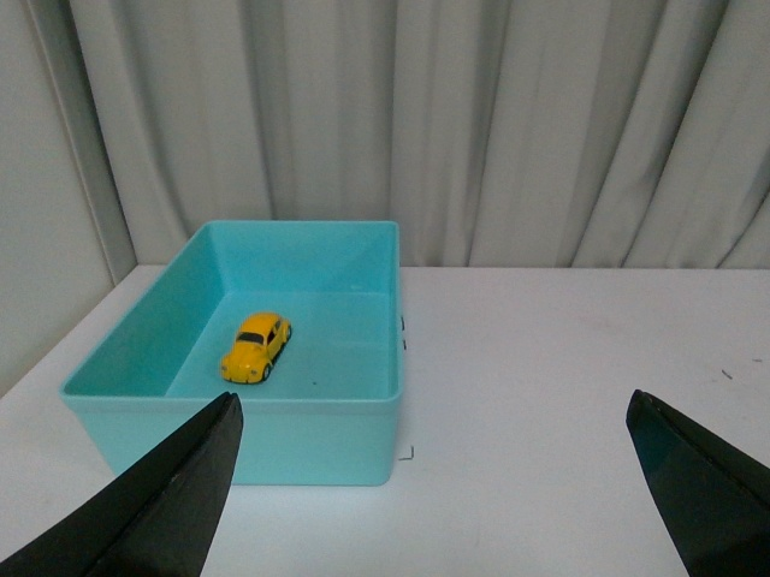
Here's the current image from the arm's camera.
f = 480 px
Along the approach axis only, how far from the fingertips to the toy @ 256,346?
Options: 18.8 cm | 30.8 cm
30.8 cm
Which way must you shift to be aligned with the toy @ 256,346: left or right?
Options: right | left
left
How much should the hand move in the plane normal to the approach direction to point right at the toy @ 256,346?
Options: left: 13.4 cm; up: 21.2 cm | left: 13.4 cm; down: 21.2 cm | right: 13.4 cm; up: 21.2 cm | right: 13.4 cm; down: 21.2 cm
left: 13.4 cm; down: 21.2 cm
